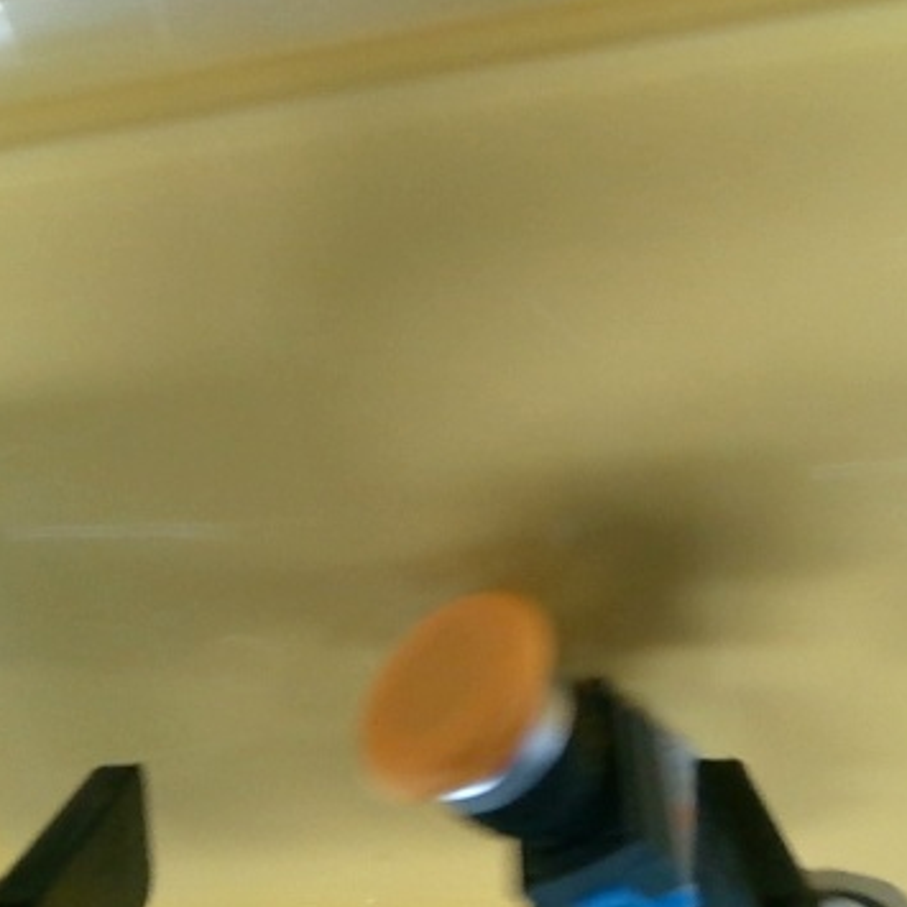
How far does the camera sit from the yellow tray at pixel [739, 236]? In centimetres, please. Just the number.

14.6

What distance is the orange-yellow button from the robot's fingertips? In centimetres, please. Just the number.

1.8

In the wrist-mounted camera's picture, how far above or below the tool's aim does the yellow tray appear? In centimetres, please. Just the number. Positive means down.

-8.9

